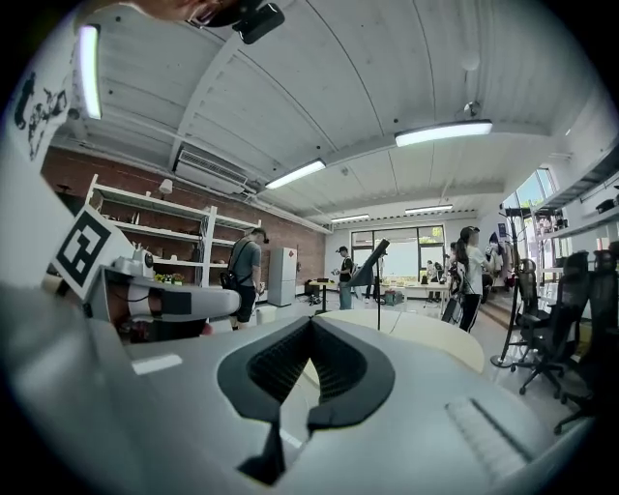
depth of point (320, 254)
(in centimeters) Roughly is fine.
518 centimeters

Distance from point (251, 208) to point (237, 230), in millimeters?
654 millimeters

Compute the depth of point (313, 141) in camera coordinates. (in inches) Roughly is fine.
66 inches

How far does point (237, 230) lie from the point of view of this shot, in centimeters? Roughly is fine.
283 centimeters

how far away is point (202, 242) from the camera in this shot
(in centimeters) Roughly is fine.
196 centimeters

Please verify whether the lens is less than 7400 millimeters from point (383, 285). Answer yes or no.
Yes

